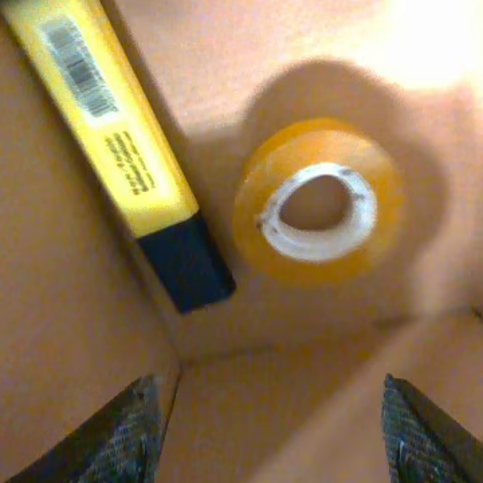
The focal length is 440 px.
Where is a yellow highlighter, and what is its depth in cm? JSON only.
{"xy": [61, 27], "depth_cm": 12.3}
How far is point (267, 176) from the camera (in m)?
0.142
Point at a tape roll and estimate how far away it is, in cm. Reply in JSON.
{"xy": [321, 148], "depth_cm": 14.0}
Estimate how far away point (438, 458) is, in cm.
6.5
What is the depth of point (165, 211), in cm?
14.7
